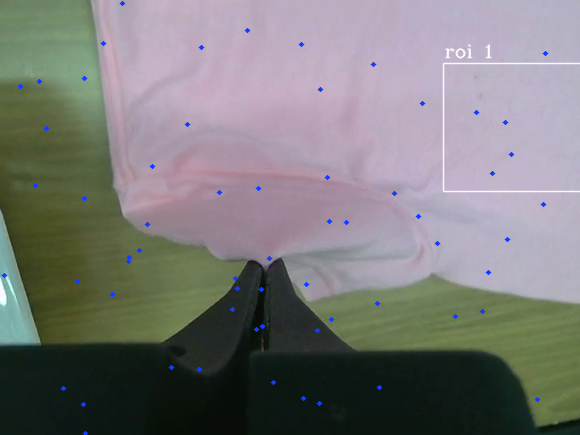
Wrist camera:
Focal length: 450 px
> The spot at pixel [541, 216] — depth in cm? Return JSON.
{"value_cm": 34.4}
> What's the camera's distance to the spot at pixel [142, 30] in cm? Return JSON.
{"value_cm": 25.5}
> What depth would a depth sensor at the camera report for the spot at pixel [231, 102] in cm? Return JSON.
{"value_cm": 27.5}
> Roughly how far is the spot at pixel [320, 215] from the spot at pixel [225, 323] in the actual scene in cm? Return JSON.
{"value_cm": 21.5}
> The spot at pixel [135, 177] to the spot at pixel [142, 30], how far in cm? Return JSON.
{"value_cm": 8.6}
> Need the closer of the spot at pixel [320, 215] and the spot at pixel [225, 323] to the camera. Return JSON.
{"value": "spot at pixel [225, 323]"}
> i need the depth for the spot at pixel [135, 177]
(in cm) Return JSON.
{"value_cm": 27.0}
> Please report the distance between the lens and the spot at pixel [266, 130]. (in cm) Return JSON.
{"value_cm": 28.3}
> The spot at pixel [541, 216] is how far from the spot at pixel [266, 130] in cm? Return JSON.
{"value_cm": 22.4}
